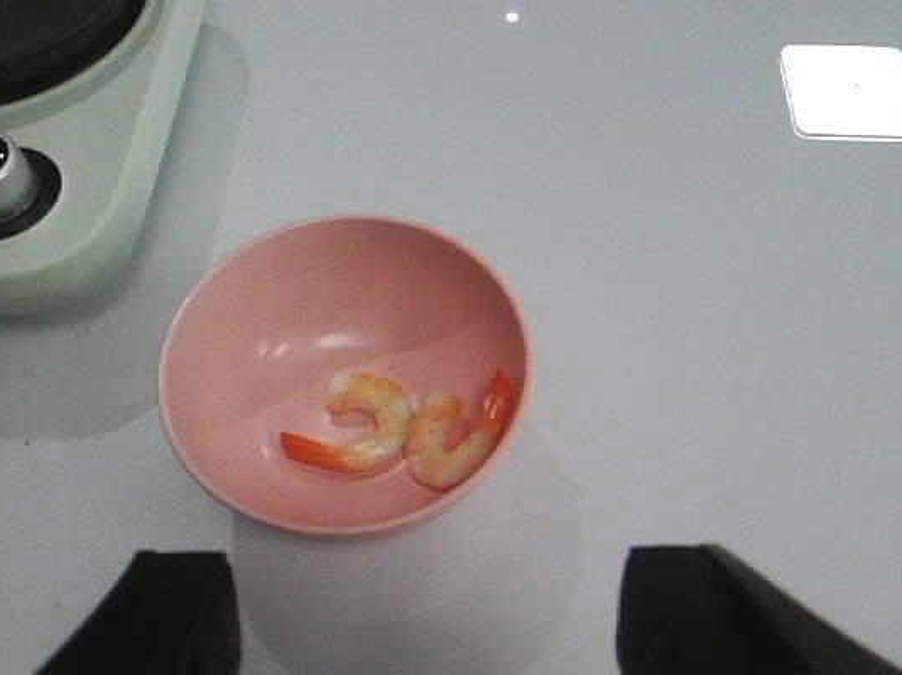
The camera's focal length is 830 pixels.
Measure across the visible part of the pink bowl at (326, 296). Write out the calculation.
Physical size ≈ 13.2 cm
Edge pixels: (159, 375), (527, 375)
Apparent size = 527 - 159 = 368 px
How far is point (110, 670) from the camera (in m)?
0.087
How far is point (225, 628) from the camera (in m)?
0.106
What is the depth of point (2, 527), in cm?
33.5
